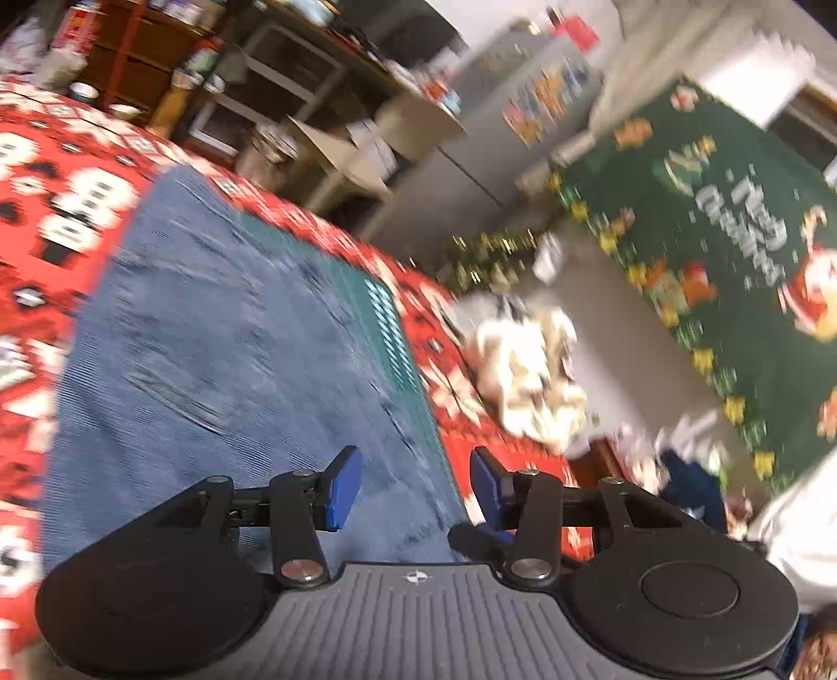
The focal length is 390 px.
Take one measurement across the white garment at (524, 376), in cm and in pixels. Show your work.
True size ~ 17.5 cm
Edges: (515, 322), (536, 439)
Size in the image = sqrt((536 - 515)**2 + (439 - 322)**2) = 119 px
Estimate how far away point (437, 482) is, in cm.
32.7
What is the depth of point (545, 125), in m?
1.450
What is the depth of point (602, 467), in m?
0.883
